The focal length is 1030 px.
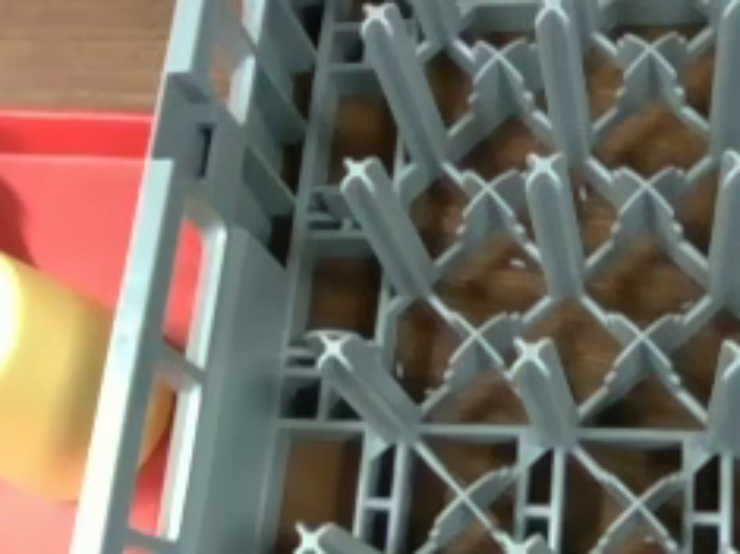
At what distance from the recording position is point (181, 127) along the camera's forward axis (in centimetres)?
31.6

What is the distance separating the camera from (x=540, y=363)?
26.4cm

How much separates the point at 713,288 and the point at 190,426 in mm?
167

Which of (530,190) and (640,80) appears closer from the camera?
(530,190)

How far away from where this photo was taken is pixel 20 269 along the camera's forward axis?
32.2 centimetres

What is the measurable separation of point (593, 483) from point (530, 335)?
57mm

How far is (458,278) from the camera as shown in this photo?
361mm

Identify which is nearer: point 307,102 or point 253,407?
point 253,407

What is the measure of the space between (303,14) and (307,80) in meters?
0.03

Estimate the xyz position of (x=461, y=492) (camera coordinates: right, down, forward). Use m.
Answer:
(0.030, 0.069, 0.319)

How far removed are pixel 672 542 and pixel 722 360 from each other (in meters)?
0.08

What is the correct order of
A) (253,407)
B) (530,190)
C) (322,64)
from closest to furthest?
(530,190) → (253,407) → (322,64)

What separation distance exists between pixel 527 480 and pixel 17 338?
0.16m

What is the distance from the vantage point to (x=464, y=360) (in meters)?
0.34

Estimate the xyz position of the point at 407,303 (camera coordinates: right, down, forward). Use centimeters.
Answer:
(1.4, 1.0, 36.0)

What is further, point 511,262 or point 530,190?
point 511,262

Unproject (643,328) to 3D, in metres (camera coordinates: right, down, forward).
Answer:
(0.093, 0.018, 0.338)

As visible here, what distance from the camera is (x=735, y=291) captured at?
314 mm

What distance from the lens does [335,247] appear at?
376 mm

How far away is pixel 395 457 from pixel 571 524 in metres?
0.06

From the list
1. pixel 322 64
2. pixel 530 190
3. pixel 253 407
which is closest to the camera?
pixel 530 190

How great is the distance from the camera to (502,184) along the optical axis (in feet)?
1.17

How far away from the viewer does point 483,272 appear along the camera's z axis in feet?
1.18
